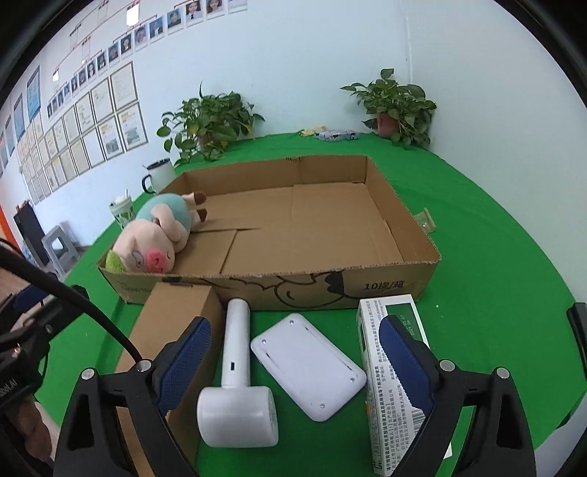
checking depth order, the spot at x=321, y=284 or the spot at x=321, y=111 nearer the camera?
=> The spot at x=321, y=284.
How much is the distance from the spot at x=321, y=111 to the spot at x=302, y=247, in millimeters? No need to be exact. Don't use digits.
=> One thousand one hundred eleven millimetres.
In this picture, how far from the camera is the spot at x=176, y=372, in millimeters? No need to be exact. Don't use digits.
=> Sixty-nine millimetres.
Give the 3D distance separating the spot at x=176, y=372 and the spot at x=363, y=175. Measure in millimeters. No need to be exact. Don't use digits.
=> Five hundred forty-five millimetres.
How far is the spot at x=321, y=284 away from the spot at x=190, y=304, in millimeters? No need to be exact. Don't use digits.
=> One hundred thirty-three millimetres.
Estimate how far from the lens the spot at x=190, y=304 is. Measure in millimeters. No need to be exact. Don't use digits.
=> Two hundred one millimetres.
